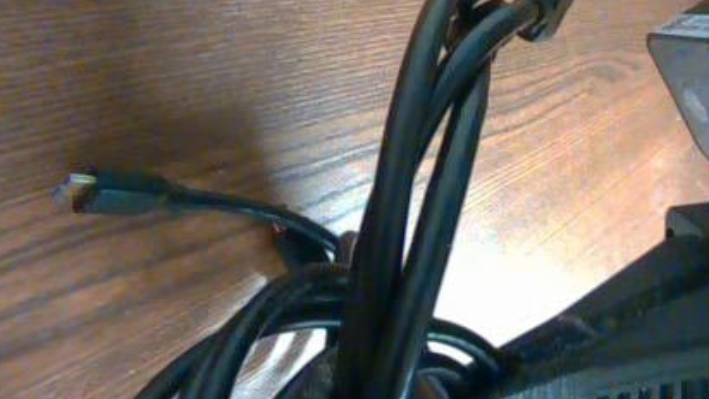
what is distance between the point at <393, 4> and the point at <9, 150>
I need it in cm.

I'd say 15.9 cm.

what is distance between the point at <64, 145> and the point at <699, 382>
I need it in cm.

I'd say 16.7 cm.

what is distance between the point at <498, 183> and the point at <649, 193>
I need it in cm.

I'd say 24.1 cm.

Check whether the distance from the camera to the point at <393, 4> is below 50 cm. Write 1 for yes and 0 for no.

1

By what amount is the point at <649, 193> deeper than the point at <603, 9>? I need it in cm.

6.6 cm, approximately.

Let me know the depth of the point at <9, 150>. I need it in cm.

It's 14.0 cm away.

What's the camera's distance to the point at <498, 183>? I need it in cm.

It's about 29.6 cm away.

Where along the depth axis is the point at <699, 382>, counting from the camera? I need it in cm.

The camera is 12.5 cm from the point at <699, 382>.

